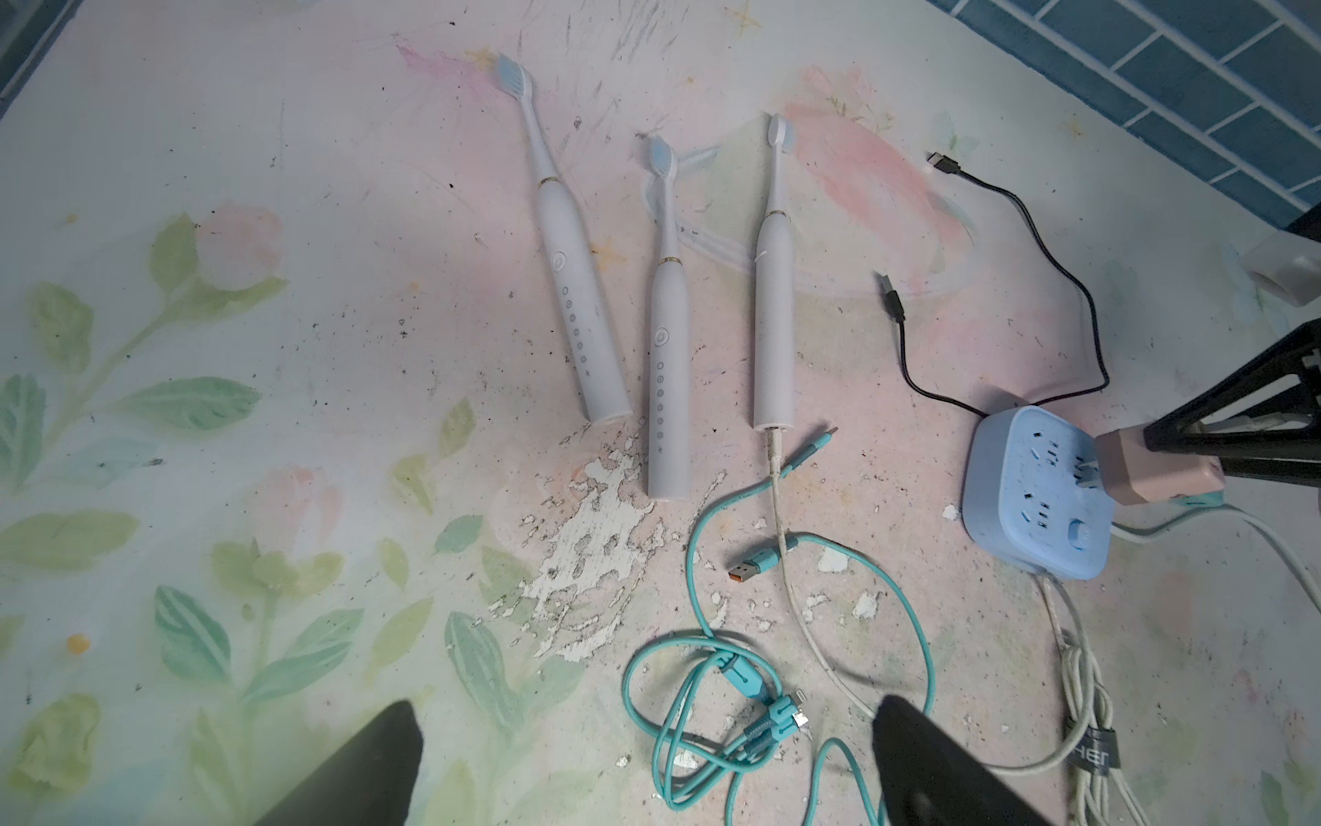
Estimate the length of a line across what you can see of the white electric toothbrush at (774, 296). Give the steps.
Actual span ~ 20.4 cm
Edge pixels: (773, 427), (777, 114)
Span in the image = sqrt((777 - 773)**2 + (427 - 114)**2) = 313 px
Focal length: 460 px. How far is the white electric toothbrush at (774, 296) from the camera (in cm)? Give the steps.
Distance = focal length * actual span / span in the image = 460 * 20.4 / 313 = 30.0 cm
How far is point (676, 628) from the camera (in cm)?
26.3
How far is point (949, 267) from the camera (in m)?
0.36
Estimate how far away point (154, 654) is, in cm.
20.4
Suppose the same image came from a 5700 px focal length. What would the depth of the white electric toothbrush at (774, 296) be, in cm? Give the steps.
Distance = focal length * actual span / span in the image = 5700 * 20.4 / 313 = 371.5 cm
